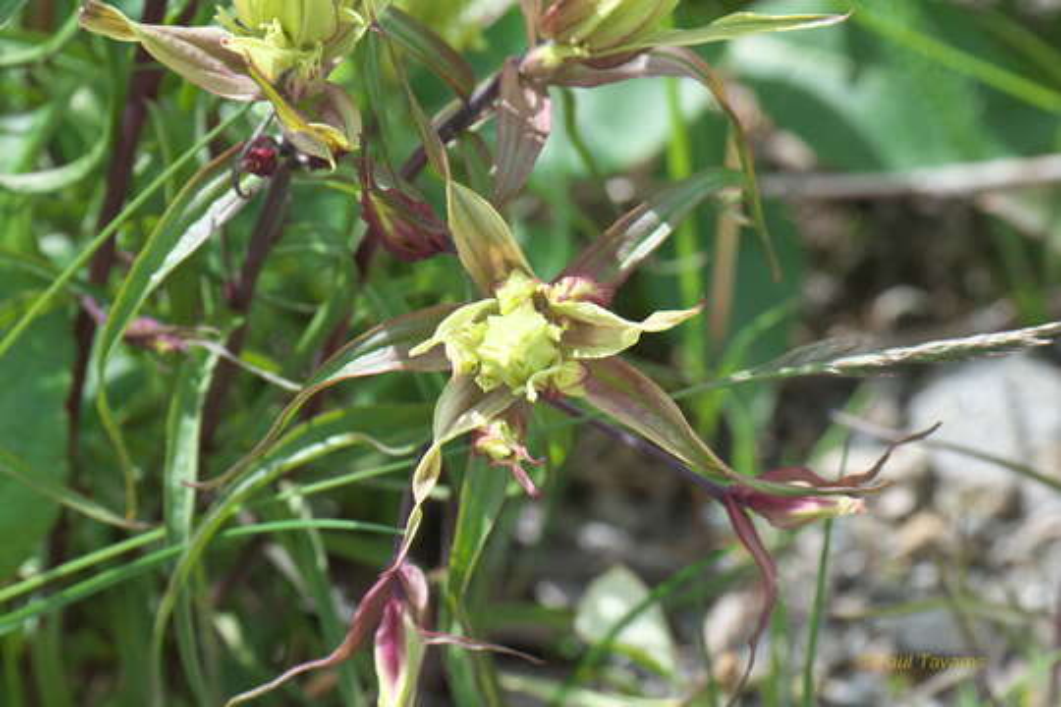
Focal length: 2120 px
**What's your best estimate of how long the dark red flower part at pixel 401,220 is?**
roughly 1.5 cm

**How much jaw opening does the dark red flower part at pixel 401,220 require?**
roughly 0.8 cm

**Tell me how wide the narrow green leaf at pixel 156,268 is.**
roughly 0.4 cm

